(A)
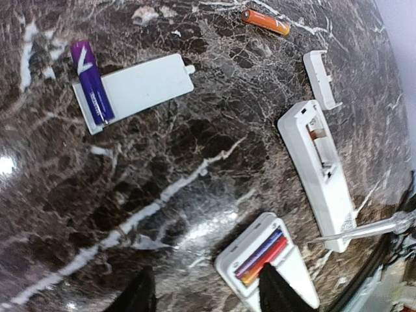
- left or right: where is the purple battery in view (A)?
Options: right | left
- left
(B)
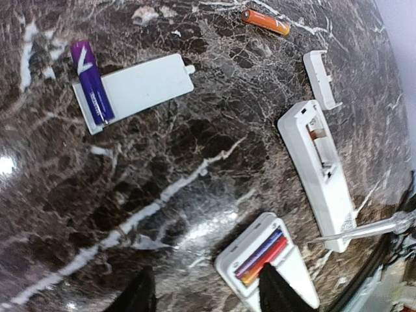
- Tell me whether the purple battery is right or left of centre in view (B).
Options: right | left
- left
